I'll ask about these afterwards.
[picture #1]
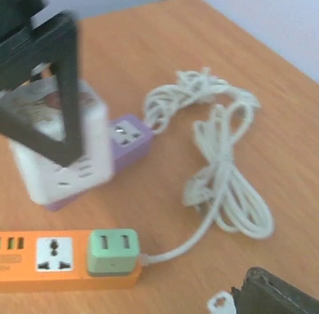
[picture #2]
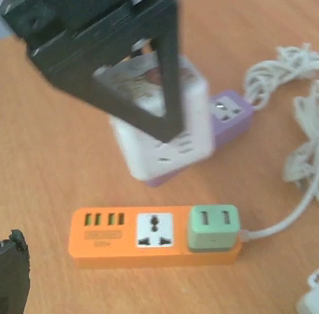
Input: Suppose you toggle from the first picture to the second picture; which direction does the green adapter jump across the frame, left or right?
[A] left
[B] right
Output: B
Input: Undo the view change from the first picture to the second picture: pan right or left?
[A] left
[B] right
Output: B
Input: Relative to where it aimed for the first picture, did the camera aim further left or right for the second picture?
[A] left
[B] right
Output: A
